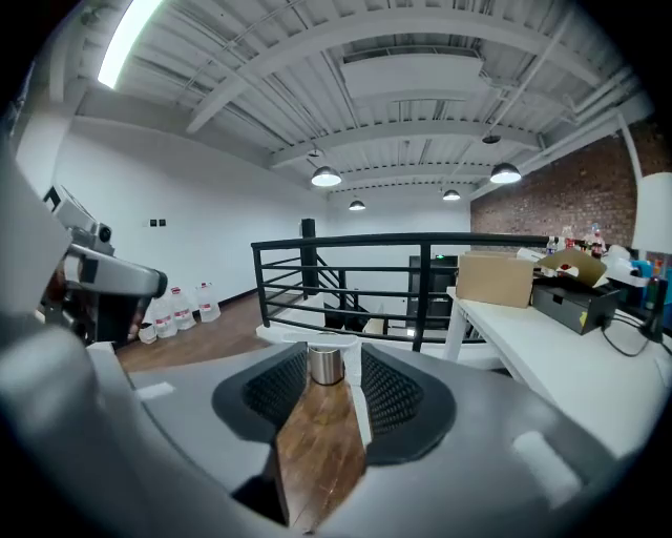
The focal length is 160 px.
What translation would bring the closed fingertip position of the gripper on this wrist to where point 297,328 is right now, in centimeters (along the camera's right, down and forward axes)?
(-35.1, 59.3, 143.4)

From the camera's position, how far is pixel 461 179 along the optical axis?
4.249 meters

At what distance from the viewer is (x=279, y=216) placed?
11.999ft

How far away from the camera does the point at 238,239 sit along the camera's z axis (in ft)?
8.691

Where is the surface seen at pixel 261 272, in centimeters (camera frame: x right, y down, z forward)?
(-70.3, 7.4, 150.0)

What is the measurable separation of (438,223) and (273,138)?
5.905 m

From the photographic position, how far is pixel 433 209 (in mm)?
5228

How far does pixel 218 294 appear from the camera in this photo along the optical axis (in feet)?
7.570

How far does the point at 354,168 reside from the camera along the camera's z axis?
13.601 feet

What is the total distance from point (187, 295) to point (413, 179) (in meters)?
6.825

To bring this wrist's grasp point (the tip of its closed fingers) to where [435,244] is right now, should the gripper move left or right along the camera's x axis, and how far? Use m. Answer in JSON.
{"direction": "right", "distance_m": 0.661}

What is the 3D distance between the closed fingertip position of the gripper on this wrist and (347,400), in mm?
1051

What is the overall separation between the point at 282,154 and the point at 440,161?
13.157 feet

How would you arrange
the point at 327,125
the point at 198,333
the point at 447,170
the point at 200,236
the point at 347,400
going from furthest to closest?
the point at 447,170 > the point at 327,125 > the point at 200,236 > the point at 198,333 > the point at 347,400

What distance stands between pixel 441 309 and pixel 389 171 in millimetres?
5897

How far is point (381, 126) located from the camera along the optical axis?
2.191 metres

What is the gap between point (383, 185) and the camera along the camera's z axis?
5.653 metres

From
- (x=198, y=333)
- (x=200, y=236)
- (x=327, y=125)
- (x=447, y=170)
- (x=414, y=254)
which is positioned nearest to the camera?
(x=198, y=333)

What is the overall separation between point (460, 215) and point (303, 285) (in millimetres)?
6268

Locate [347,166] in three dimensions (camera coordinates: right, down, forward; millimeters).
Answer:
(403, -2770, 4024)

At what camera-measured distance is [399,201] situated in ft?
18.363

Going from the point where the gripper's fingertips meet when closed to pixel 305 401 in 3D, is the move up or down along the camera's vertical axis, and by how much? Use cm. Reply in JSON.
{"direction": "down", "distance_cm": 80.9}

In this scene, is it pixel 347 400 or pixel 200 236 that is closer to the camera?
pixel 347 400

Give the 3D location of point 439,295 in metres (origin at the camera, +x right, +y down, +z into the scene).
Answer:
(0.726, 0.208, 0.951)

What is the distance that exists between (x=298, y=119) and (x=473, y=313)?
3207 millimetres

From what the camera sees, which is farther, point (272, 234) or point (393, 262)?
point (393, 262)
